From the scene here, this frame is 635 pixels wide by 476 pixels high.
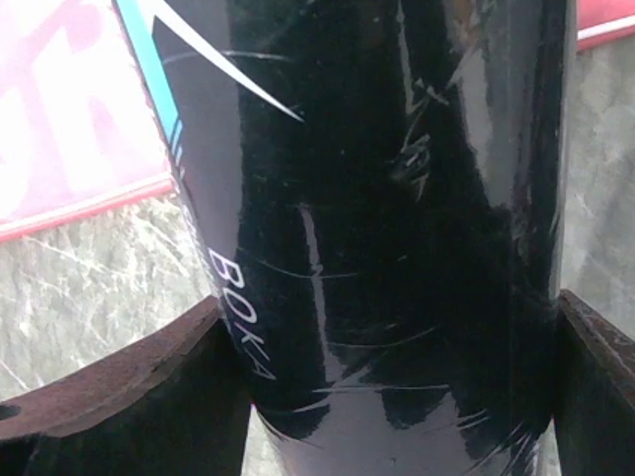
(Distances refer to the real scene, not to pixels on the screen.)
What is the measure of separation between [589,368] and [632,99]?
146mm

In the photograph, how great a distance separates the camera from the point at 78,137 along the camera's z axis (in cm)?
33.7

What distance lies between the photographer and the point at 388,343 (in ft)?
0.308

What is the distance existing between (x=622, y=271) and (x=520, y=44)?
177 millimetres

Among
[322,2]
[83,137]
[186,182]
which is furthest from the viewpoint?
[83,137]

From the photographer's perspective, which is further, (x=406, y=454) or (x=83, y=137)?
(x=83, y=137)

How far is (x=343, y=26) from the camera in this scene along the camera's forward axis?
0.226 ft

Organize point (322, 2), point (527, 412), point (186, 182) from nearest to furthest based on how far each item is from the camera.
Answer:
point (322, 2) < point (186, 182) < point (527, 412)

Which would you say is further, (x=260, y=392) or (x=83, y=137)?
(x=83, y=137)

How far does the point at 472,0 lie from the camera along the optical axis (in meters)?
0.069

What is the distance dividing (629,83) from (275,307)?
174 mm

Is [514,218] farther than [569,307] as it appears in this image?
No

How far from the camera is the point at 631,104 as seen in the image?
0.211 metres

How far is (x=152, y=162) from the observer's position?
317 millimetres

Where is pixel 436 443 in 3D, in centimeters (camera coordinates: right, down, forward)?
(2.0, 3.4, 10.7)

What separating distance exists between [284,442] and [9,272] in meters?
0.337

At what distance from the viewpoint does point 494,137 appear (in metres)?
0.079

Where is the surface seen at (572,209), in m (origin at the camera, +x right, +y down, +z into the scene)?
(0.095, -0.011, 0.230)

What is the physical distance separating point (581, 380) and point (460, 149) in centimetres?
5.3

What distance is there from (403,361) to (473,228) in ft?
0.078

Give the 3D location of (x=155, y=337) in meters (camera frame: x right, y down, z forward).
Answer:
(-0.027, 0.017, 0.117)

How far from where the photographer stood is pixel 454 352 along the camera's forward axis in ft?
0.315

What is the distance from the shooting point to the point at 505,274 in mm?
91
